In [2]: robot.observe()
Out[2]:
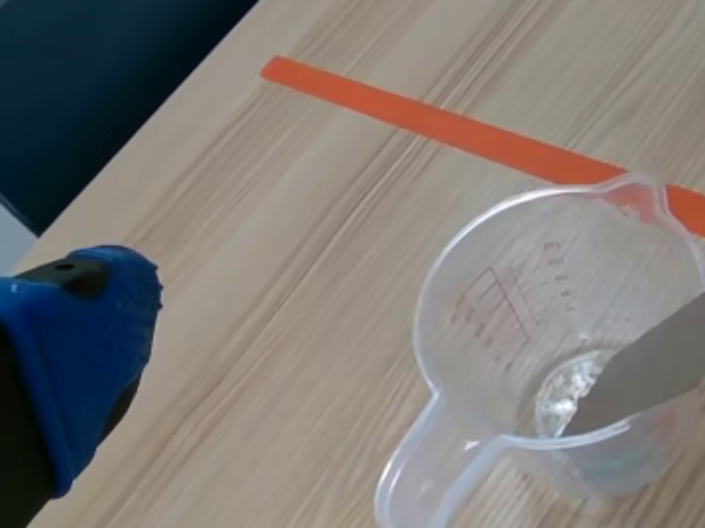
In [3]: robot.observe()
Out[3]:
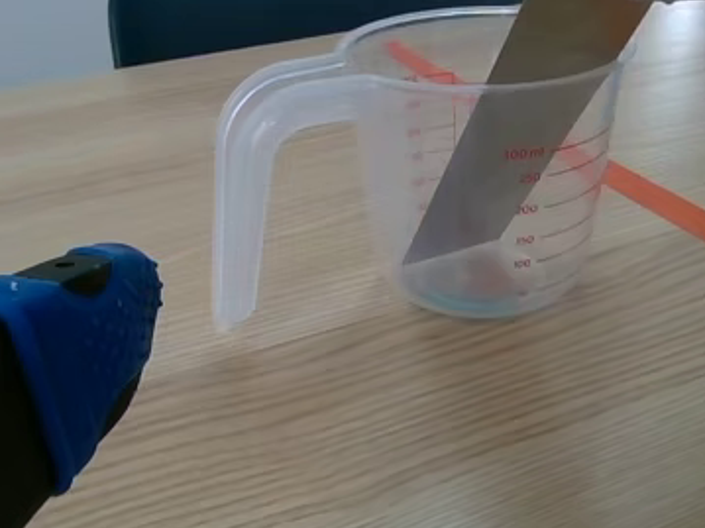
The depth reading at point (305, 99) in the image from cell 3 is 23cm.
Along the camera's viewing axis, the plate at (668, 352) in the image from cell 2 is 21cm out.
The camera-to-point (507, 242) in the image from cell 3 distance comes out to 24cm.
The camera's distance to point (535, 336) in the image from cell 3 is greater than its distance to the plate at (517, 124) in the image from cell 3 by 4cm.
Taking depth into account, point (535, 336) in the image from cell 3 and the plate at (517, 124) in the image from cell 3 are 8cm apart.
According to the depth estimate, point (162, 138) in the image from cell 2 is 55cm from the camera.
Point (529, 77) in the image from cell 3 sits 21cm from the camera.
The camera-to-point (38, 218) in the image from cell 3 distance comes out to 37cm.
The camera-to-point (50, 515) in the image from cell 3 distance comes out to 20cm.
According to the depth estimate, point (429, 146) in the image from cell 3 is 22cm from the camera.
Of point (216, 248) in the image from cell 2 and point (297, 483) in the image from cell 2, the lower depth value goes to point (297, 483) in the image from cell 2.
